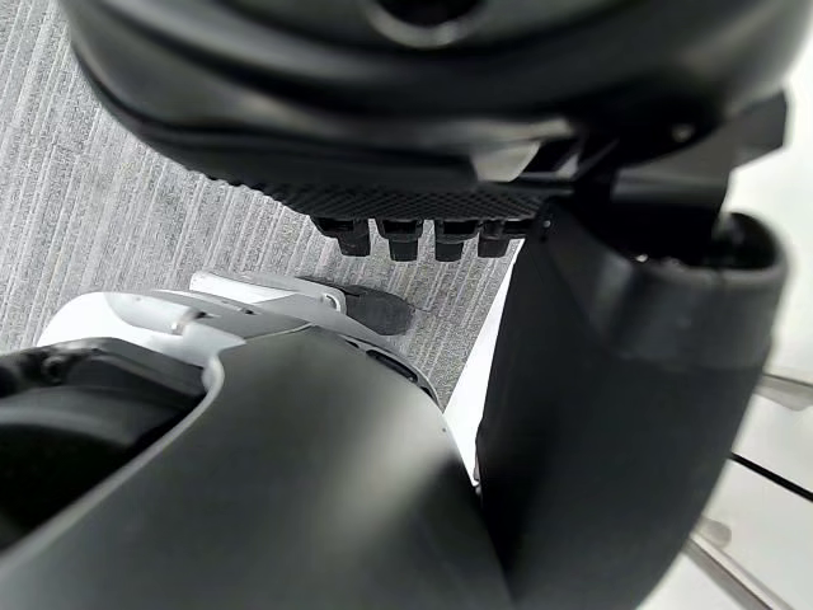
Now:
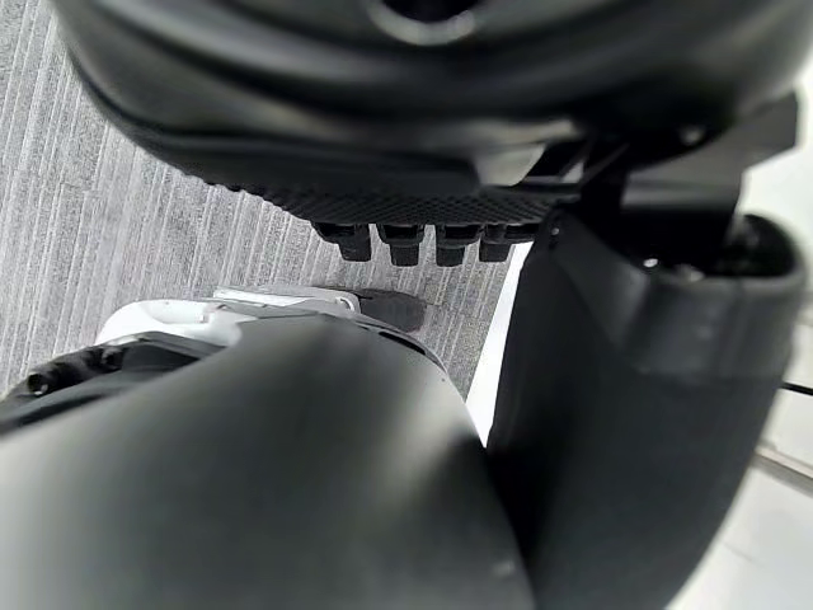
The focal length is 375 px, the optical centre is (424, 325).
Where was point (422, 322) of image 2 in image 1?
[408, 325]
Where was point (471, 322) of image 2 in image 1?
[459, 331]
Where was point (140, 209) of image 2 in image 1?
[131, 179]
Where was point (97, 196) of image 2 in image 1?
[88, 161]
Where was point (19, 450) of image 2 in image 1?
out of view
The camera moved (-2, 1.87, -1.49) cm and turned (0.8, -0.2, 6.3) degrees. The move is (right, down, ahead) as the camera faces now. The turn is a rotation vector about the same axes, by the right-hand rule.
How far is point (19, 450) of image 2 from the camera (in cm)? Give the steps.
In image 1: out of view, so can't triangulate
Depth: about 5.4 cm
